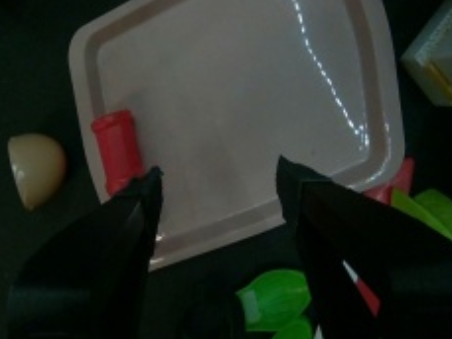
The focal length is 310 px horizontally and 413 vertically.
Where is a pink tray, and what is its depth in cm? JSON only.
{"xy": [247, 58], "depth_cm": 22.4}
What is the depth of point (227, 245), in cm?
23.0
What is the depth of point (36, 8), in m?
0.241
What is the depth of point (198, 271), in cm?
23.4
